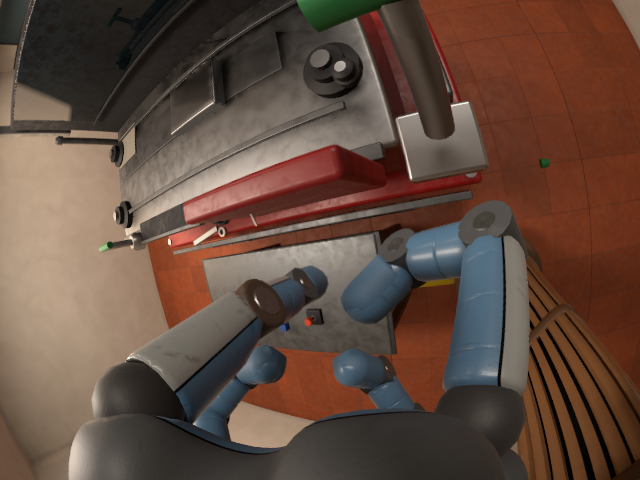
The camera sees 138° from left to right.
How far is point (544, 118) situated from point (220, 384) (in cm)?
216.5

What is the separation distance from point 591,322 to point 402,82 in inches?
86.27

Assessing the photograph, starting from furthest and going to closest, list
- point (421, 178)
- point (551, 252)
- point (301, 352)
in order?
point (301, 352) > point (551, 252) > point (421, 178)

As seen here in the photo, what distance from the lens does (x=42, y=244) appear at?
2.103 m

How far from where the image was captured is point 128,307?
317.3cm

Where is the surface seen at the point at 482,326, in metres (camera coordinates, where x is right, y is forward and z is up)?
(0.039, 0.054, -0.021)

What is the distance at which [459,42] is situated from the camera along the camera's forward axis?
1.411 metres

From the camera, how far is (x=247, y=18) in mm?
765

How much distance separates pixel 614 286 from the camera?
43.12 inches

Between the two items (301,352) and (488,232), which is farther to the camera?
(301,352)

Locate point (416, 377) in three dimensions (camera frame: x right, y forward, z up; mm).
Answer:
(822, 1962, -1171)

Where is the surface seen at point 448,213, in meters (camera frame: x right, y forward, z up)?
(0.893, 1.701, 0.184)

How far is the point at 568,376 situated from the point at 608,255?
5.356ft

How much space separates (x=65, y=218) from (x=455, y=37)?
4760 mm

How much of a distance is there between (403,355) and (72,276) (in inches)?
160.27

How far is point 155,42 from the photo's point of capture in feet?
2.497

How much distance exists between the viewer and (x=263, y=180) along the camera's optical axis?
17.83 inches

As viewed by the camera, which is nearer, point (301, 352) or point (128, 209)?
point (128, 209)

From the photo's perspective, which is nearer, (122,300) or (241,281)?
(241,281)

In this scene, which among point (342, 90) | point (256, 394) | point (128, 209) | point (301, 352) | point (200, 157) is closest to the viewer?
point (342, 90)

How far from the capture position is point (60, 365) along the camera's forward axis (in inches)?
78.98

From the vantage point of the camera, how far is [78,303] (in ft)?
8.128

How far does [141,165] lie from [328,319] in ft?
4.255
